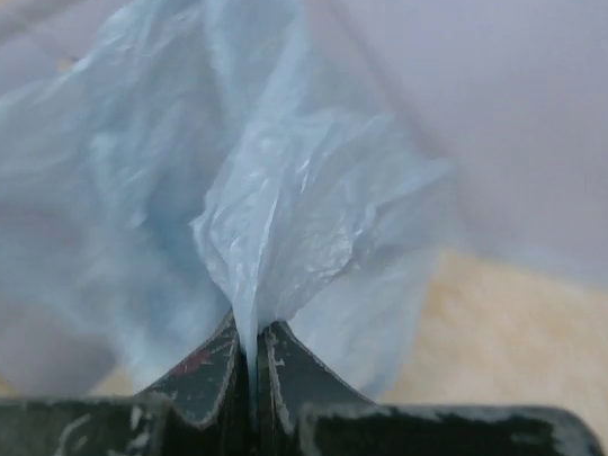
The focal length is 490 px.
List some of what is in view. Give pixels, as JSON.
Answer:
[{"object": "film", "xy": [285, 203]}]

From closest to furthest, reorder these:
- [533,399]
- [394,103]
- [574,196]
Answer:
[533,399] < [574,196] < [394,103]

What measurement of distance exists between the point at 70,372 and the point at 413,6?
817mm

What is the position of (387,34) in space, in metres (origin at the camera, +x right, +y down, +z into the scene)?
(0.110, -0.258, 0.662)

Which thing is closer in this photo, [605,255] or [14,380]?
[605,255]

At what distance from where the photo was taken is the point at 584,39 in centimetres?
52.8

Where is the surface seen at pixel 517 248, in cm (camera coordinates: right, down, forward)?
(31.4, 3.0, 74.3)

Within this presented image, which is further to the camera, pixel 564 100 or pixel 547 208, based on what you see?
pixel 547 208

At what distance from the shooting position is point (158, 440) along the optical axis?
3.1cm

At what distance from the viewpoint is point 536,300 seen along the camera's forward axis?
0.666m

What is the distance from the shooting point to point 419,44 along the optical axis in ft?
2.112

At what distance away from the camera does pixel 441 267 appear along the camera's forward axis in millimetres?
764

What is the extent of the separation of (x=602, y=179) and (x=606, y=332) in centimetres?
18.4

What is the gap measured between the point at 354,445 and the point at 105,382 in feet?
3.023

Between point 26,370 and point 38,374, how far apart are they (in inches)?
0.99

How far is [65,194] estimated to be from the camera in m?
0.177

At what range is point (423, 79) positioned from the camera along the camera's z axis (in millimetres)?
674

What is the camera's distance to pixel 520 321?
2.129 ft
